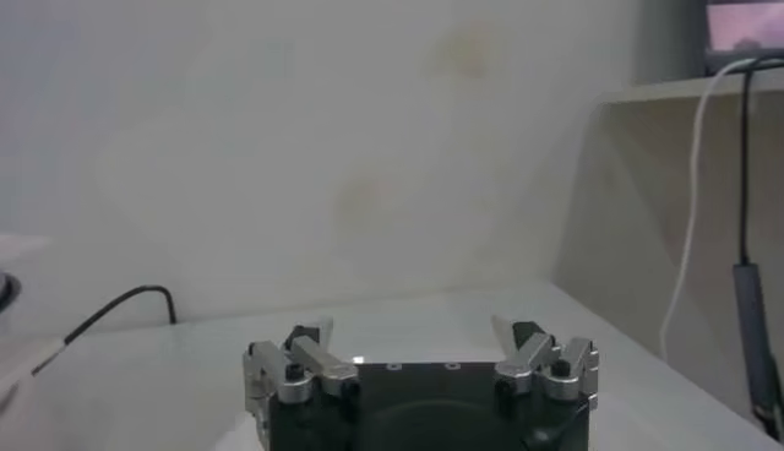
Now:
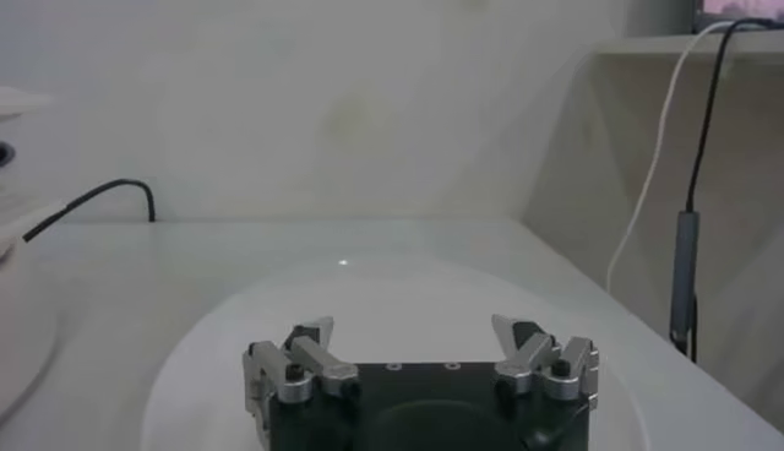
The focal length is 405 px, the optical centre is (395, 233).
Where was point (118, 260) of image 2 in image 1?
[134, 373]
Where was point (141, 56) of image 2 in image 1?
[157, 166]
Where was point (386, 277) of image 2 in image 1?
hidden
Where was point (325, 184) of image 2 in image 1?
[343, 268]
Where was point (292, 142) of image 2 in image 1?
[306, 230]
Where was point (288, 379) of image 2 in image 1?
on the gripper
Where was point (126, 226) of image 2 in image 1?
[147, 331]
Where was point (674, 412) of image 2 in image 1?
out of view
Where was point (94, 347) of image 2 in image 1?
out of view
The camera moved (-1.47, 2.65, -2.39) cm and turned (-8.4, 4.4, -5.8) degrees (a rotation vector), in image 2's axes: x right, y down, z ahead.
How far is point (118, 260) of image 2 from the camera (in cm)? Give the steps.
Match in image 1: (134, 373)
Lens distortion: small
Corrected for the turn = (134, 373) rotated by (8.4, -4.4, 5.8) degrees = (88, 286)
Disparity in x = 88 − 118 = -30 px
Pixels from centre = 88 − 395 = -307 px
Depth = (focal length × move right − pixels from centre × move ahead) ÷ disparity = (405 × (-1.47) − (-307) × (-2.39)) ÷ (-30) = (-595.35 − 733.73) ÷ (-30) = -1329.08 ÷ (-30) = 44.3 cm
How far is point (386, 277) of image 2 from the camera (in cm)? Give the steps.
Match in image 1: hidden, so can't triangulate
Depth by eye ≈ 41.9 cm
